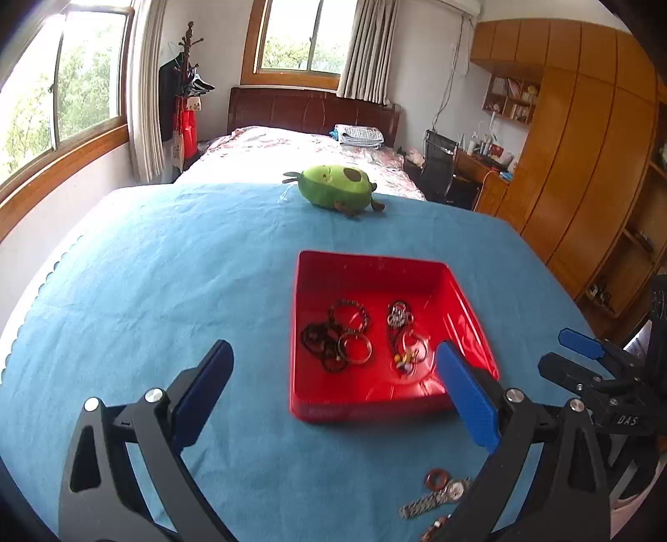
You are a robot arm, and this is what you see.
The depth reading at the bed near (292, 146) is 205 cm.
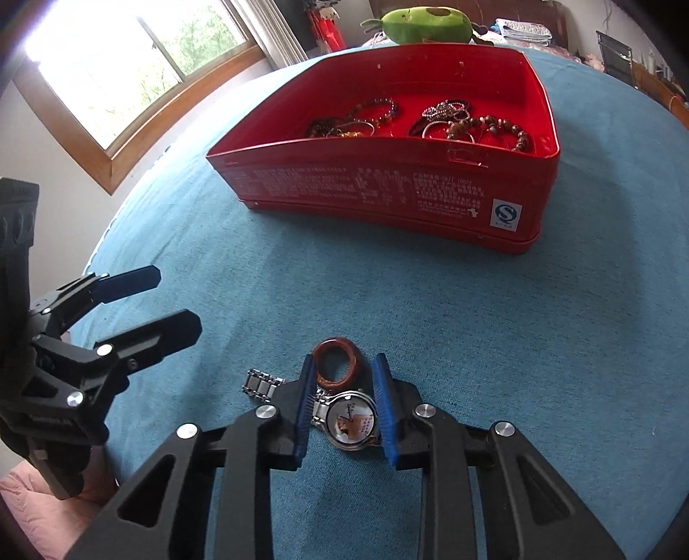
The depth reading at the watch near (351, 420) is 12 cm.
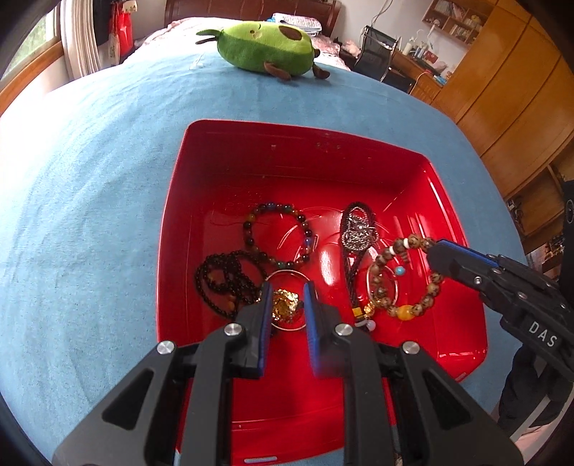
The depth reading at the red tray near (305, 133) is 17 cm.
